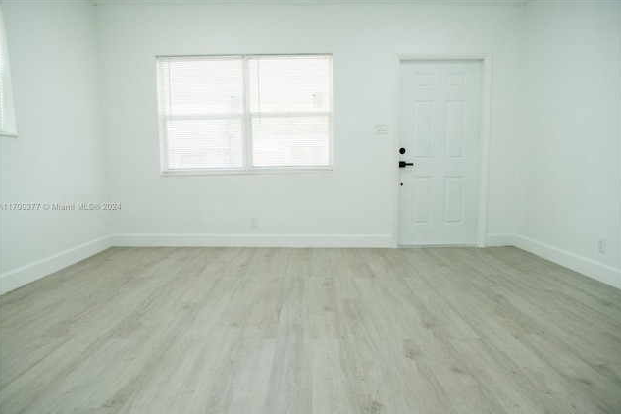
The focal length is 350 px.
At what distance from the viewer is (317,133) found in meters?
4.16

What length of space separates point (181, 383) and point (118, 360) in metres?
0.44

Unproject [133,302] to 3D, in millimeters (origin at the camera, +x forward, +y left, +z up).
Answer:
(2547, 1300, -704)

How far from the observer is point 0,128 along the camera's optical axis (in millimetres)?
2820

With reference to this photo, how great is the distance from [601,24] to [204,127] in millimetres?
3998

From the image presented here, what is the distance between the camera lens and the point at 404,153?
415 cm

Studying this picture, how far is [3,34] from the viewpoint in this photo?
2.83 meters

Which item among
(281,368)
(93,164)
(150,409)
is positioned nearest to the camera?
(150,409)

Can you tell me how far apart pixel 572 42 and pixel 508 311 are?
2.72m

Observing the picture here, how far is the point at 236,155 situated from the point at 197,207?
795 millimetres

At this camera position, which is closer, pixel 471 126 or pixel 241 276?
pixel 241 276

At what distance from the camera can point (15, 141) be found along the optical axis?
2.90m

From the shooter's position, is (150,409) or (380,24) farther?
(380,24)

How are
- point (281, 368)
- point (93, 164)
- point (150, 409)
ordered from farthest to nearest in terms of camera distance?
1. point (93, 164)
2. point (281, 368)
3. point (150, 409)

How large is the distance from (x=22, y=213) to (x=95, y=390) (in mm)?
2193

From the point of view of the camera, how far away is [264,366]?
1.73m

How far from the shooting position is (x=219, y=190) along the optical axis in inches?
165

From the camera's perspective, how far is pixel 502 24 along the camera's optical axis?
13.0ft

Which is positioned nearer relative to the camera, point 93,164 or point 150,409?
point 150,409

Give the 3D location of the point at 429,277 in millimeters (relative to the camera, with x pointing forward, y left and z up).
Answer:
(3097, -1057, -625)

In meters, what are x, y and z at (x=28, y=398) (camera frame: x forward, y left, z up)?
(1.49, 1.22, -0.83)

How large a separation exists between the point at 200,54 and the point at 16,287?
2945 mm

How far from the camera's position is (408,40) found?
13.1 feet
